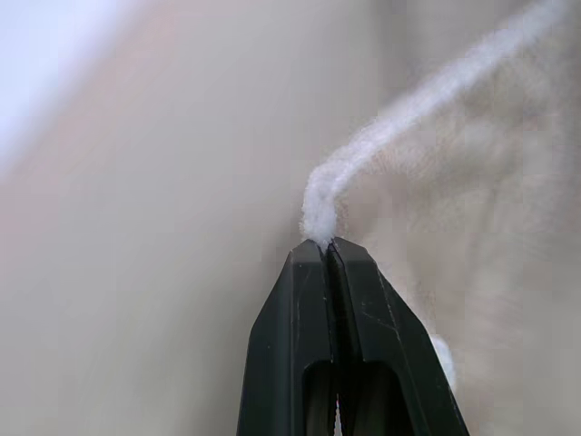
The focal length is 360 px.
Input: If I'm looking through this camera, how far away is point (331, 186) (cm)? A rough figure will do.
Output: 10
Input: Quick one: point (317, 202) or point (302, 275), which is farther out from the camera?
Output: point (317, 202)
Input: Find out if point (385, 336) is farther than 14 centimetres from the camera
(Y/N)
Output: N
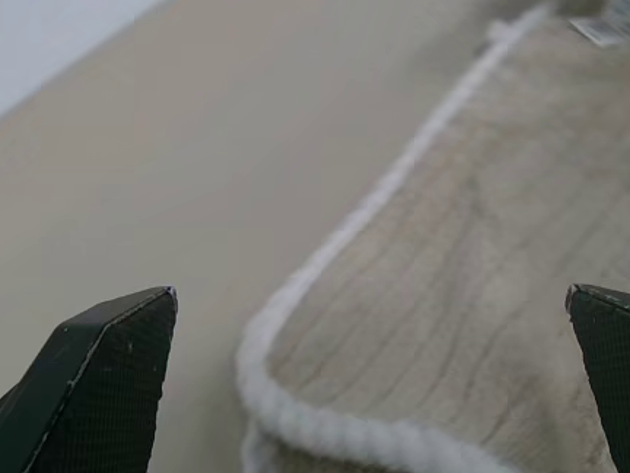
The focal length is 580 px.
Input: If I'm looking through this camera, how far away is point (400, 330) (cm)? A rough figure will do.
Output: 15
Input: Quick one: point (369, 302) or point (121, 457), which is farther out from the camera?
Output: point (369, 302)
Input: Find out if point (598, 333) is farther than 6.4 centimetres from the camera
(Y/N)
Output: Y
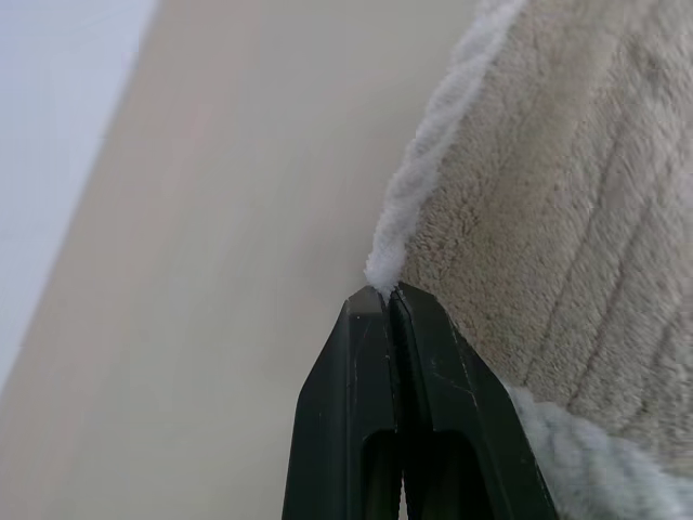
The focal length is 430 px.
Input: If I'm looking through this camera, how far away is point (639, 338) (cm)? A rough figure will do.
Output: 7
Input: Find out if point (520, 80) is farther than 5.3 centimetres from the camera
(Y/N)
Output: Y
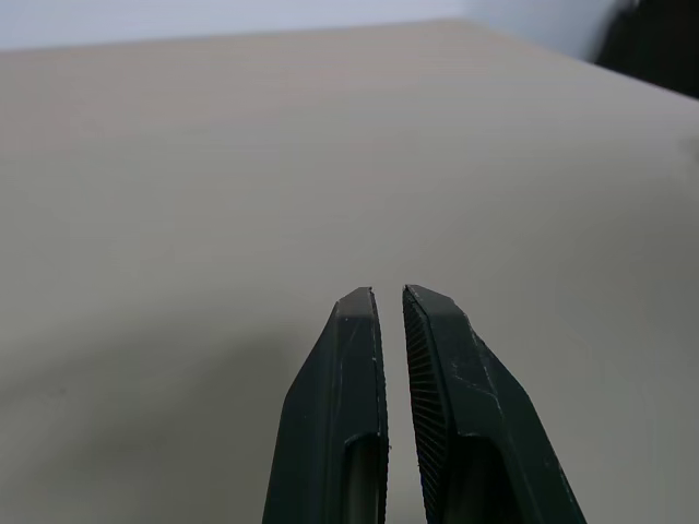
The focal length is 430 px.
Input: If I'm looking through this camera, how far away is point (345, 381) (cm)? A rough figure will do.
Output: 6
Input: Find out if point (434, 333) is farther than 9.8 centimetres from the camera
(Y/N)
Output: N
